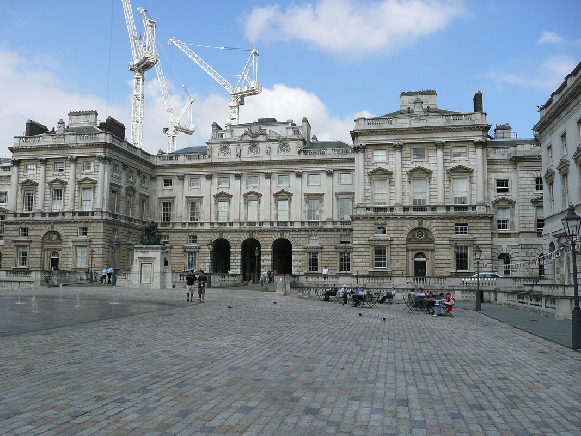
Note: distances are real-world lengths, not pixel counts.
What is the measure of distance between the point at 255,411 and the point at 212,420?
0.69m

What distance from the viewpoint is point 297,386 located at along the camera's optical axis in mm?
8404

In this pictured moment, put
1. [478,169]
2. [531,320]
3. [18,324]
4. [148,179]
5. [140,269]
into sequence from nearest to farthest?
[18,324] < [531,320] < [140,269] < [478,169] < [148,179]

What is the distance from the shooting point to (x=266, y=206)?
5826 cm

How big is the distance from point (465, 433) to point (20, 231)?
56754 millimetres

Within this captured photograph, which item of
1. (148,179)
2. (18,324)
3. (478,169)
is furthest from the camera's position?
(148,179)

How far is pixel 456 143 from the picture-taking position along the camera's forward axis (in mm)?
48774

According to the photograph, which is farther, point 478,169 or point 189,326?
point 478,169

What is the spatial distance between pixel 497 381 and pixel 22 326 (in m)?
12.4

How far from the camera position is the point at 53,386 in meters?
7.72

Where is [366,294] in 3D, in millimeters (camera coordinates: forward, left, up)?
(29296, -4422, -4476)

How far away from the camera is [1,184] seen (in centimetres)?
6082

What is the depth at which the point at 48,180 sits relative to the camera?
5347cm

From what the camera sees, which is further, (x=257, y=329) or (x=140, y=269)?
(x=140, y=269)

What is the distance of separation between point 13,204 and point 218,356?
5172 centimetres

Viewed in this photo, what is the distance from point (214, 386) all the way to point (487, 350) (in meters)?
7.91

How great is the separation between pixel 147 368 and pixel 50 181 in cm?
5023

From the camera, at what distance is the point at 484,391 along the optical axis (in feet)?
28.0

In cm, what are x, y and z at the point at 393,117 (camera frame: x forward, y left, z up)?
(4925, -1010, 981)

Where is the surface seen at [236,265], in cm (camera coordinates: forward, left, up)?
(5751, 624, -545)

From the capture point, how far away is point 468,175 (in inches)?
1902

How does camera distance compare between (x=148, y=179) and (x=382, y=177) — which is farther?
(x=148, y=179)

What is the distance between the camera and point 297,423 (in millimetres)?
6493
